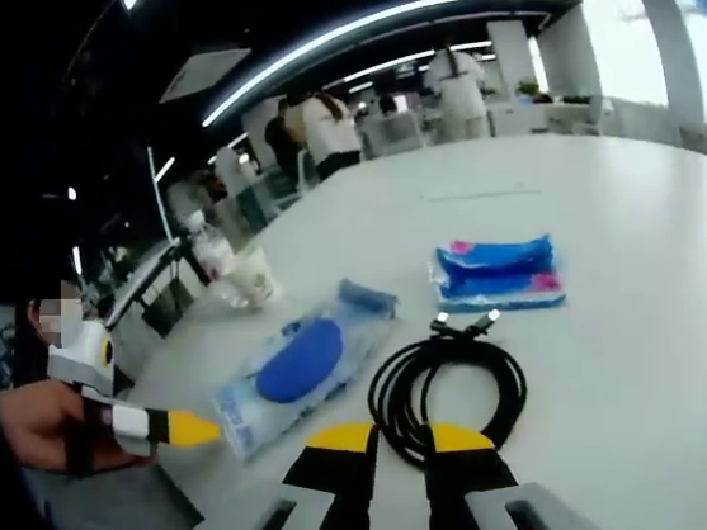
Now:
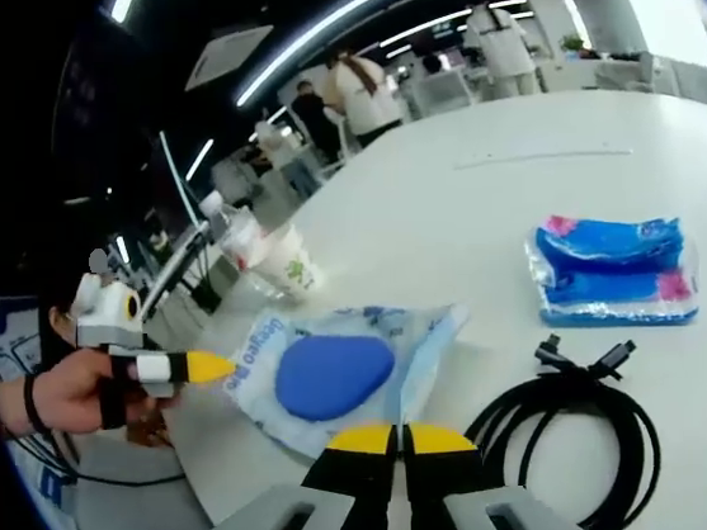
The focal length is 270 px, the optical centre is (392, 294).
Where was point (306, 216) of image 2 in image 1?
[265, 240]
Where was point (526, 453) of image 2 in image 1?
[423, 393]
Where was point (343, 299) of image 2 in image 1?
[296, 307]
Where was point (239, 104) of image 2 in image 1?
[205, 124]
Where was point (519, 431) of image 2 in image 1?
[418, 380]
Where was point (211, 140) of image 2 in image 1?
[172, 158]
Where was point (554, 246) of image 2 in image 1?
[449, 260]
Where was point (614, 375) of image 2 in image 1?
[484, 333]
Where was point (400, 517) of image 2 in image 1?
hidden
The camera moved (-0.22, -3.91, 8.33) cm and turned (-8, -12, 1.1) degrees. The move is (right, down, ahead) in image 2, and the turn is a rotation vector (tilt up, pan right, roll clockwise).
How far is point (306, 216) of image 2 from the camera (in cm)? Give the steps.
In image 1: (265, 240)
Lens distortion: too large to triangulate
Depth by eye ≈ 58.9 cm
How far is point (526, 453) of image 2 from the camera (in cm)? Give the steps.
In image 1: (423, 393)
Lens distortion: too large to triangulate
Depth by eye ≈ 10.8 cm
